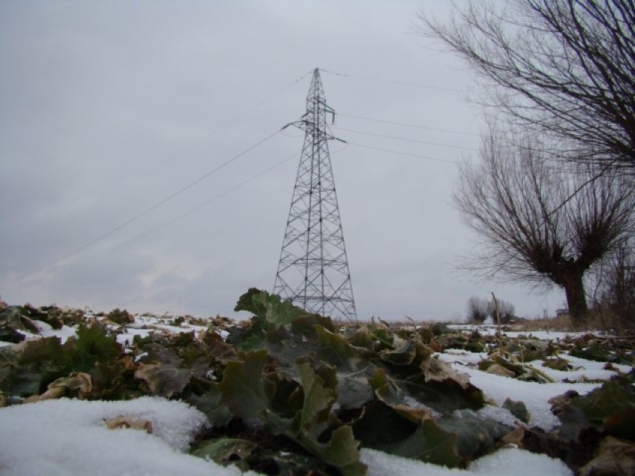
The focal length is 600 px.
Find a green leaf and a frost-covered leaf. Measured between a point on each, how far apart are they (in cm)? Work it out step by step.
Green leaf: pixel (427, 445), depth ≈ 58.0 cm
Frost-covered leaf: pixel (247, 386), depth ≈ 61.5 cm
Difference across the image ≈ 18.4 cm
Depth difference = 61.5 - 58.0 = 3.5 cm
Straight-line distance = √(difference across the image² + depth difference²) = √(18.4² + 3.5²) = 18.7 cm
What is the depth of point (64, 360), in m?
0.784
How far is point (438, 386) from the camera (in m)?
0.692
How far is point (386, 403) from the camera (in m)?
0.607
